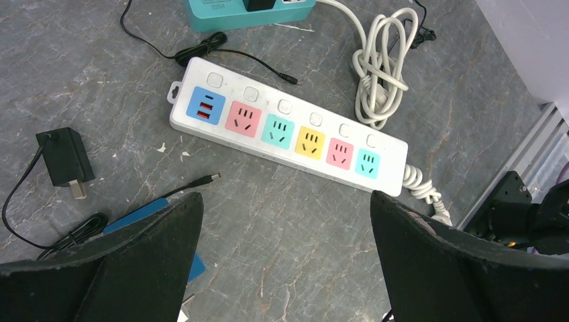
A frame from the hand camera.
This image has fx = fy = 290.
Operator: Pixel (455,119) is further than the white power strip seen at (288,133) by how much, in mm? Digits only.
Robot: 144
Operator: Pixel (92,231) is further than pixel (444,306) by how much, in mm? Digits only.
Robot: 192
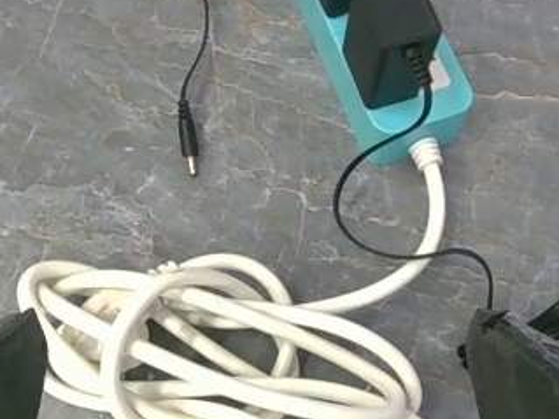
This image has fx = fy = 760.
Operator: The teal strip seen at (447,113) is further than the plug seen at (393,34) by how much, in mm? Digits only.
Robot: 44
